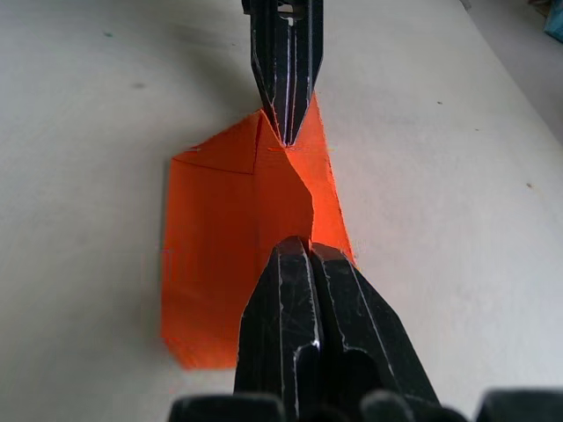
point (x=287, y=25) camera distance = 0.15 metres.
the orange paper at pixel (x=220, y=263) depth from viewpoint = 0.13 metres.
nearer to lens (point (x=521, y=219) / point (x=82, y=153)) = Point (x=82, y=153).
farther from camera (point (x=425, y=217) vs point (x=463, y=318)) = Point (x=425, y=217).
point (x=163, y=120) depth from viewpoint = 0.15 metres.
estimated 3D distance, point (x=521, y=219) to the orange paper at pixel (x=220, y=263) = 0.17 metres.
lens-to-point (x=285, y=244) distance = 0.09 metres.
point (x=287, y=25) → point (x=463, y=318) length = 0.15 metres.
